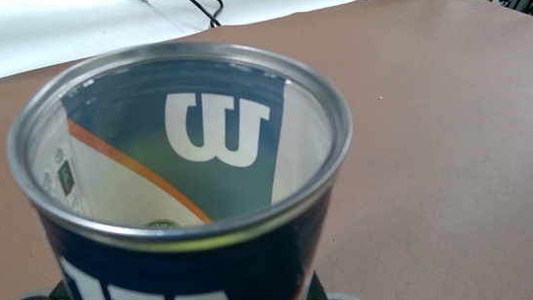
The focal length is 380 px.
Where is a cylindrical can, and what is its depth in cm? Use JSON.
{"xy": [174, 165], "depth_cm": 14.2}
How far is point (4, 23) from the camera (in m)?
0.59
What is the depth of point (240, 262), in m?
0.07
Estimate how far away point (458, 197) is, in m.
0.37
